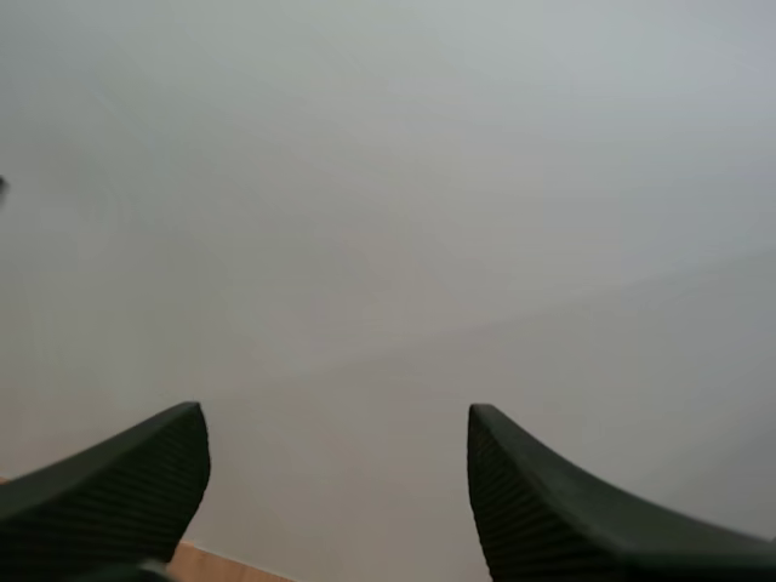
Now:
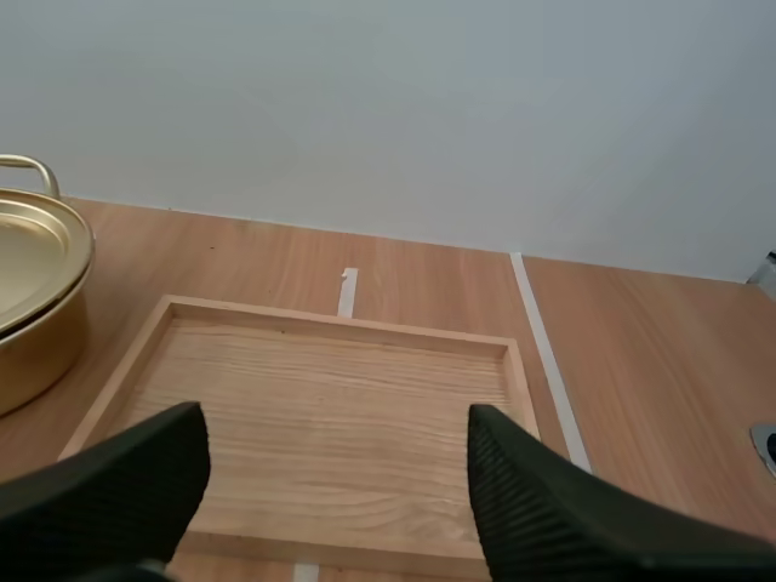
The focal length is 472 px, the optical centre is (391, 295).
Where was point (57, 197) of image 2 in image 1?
hidden
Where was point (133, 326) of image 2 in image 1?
out of view
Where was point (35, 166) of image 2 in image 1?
hidden
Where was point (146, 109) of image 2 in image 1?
hidden
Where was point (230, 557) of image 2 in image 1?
out of view
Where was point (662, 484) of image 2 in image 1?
out of view
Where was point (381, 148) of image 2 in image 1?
[331, 523]
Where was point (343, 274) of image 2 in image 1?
out of view
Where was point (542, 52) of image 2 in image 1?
[463, 496]
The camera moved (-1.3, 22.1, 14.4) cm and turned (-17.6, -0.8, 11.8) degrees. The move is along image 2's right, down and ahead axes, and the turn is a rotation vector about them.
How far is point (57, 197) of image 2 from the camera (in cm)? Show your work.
Match in image 1: hidden, so can't triangulate
Depth by eye ≈ 32.7 cm
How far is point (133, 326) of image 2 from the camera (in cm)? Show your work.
Match in image 1: out of view, so can't triangulate
Depth by eye ≈ 34.0 cm
